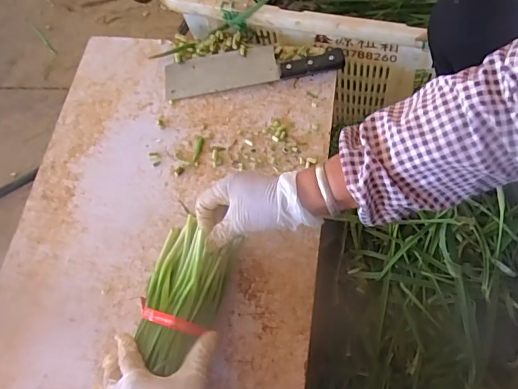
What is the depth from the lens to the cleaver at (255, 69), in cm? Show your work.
Edges: (165, 83), (341, 50)
True size across the line of sight ≈ 26.5 cm
Size in the image = √((341 − 165)² + (83 − 50)²) = 179 px
Focal length ≈ 450 px
Distance = focal length × true size ÷ size in the image = 450 × 26.5 ÷ 179 = 66.6 cm
